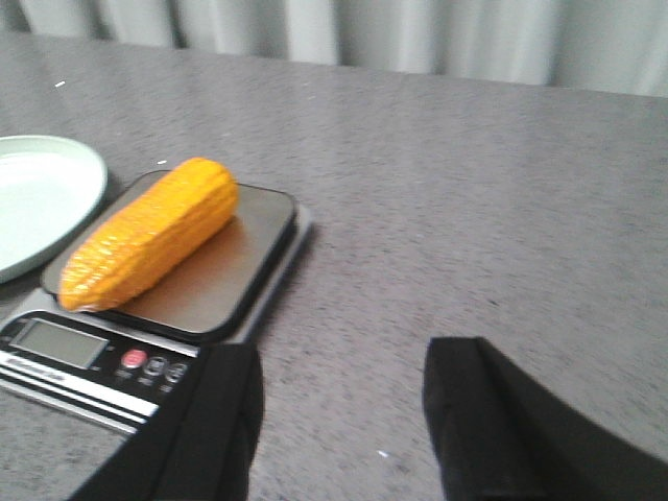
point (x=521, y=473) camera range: 2.9 inches
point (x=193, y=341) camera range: 12.1 inches
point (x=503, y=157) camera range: 19.6 inches
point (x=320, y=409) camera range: 12.0 inches
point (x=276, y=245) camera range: 14.2 inches
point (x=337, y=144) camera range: 20.5 inches
